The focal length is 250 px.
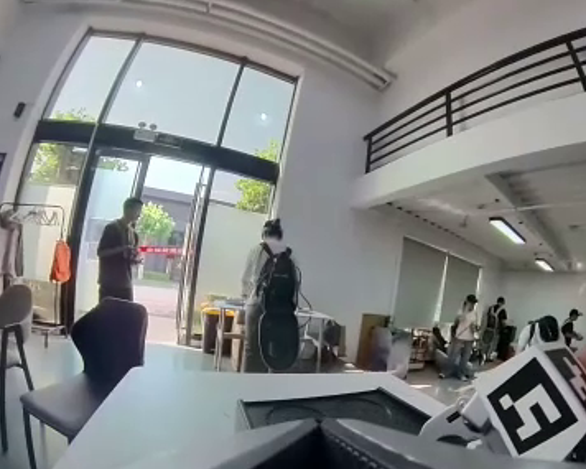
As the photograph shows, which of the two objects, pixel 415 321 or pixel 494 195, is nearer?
pixel 494 195

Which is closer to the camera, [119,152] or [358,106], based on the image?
[119,152]

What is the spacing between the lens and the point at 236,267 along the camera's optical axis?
355.8 cm

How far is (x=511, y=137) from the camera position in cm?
184.2

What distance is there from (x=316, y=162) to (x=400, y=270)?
8.330 feet

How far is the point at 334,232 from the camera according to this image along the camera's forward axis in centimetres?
401.6

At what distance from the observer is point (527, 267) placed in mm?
4640

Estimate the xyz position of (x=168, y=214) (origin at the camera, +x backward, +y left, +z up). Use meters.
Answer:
(-3.366, 1.700, 0.319)

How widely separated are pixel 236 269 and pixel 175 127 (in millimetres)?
2228

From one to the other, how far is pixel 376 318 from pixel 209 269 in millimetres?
2957

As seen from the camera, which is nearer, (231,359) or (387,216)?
(231,359)

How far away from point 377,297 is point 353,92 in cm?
381.7

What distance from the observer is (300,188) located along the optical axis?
3.861 metres

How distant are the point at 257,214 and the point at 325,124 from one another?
190.9cm

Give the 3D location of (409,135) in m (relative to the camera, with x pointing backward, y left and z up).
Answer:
(-3.558, -1.692, 1.560)

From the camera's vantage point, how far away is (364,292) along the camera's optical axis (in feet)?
13.544

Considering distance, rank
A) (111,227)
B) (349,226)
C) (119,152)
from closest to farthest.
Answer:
(111,227) → (119,152) → (349,226)

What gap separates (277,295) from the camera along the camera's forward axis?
1.868 meters

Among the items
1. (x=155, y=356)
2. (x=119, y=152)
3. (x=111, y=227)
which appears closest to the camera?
(x=111, y=227)

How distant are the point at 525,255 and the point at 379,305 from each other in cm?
416.3

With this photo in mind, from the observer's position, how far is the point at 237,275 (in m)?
3.549

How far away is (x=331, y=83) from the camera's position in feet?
14.205

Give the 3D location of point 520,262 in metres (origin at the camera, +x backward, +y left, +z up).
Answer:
(-4.839, -5.728, -0.381)
